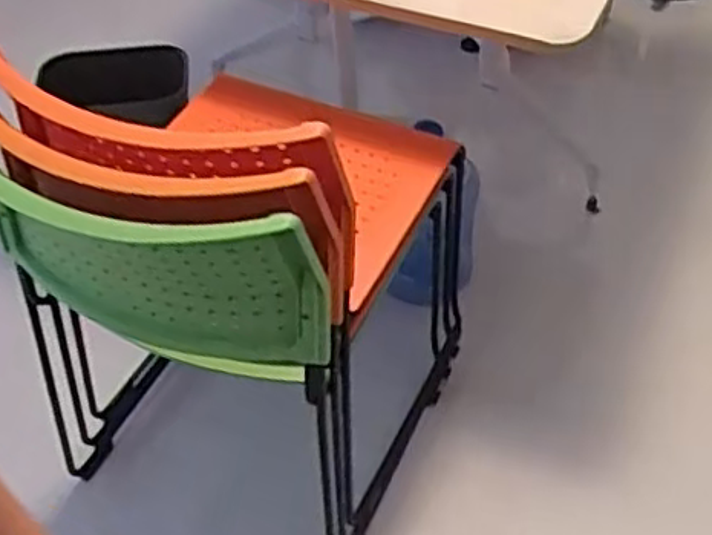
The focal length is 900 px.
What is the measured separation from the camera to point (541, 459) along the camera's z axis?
160.8cm

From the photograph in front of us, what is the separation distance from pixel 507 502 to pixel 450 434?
15.4 centimetres

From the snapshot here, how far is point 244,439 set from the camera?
152.1 centimetres

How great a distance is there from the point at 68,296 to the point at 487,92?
1.11 m

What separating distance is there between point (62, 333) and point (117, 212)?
49.4 centimetres

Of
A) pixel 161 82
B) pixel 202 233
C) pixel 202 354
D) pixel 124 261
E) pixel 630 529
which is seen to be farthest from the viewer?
pixel 161 82

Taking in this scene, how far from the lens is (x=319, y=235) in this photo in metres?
0.92

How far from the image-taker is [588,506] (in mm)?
1562

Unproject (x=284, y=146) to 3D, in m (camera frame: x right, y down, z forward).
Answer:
(-0.069, -0.117, 0.870)

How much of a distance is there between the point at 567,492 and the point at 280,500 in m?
0.50

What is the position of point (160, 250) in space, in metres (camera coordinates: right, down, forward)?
(-0.199, -0.018, 0.941)

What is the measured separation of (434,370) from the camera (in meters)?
1.62

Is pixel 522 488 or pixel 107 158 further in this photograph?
pixel 522 488

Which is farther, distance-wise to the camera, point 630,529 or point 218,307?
point 630,529

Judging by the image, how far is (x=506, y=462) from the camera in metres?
1.62

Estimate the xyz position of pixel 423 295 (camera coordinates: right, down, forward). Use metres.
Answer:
(0.123, 0.050, 1.627)

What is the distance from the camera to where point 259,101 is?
1397 mm

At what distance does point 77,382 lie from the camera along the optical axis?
143.3 cm

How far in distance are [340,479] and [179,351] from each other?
1.213 ft

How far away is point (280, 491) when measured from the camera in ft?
4.96

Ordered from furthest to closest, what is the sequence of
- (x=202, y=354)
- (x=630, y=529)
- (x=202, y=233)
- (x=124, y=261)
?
(x=630, y=529) > (x=202, y=354) > (x=124, y=261) > (x=202, y=233)

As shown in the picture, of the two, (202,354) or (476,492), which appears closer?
(202,354)

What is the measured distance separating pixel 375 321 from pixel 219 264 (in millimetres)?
774
